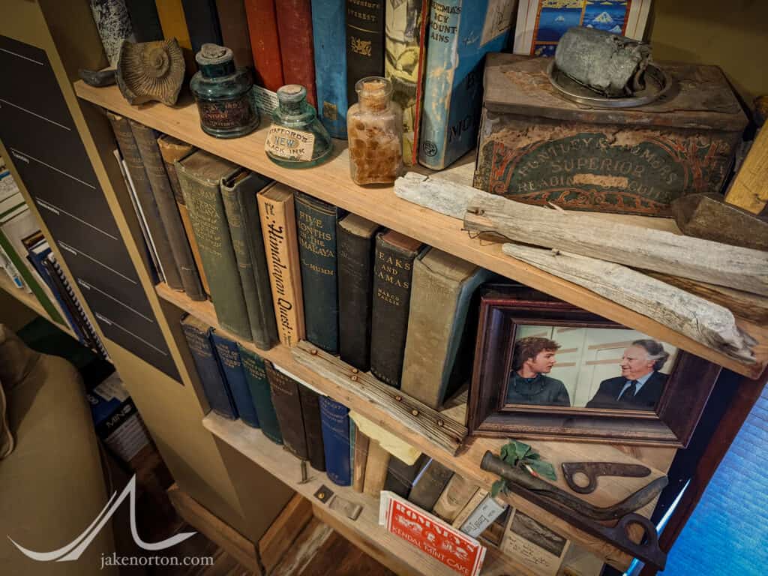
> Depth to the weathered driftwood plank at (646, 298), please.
It's about 67.0 centimeters away.
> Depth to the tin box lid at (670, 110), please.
It's about 67.6 centimeters away.
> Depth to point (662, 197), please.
It's about 72.8 centimeters away.
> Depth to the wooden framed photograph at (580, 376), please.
It's about 87.6 centimeters away.
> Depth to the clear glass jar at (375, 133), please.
It's about 76.4 centimeters away.
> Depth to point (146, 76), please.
It's about 90.0 centimeters away.
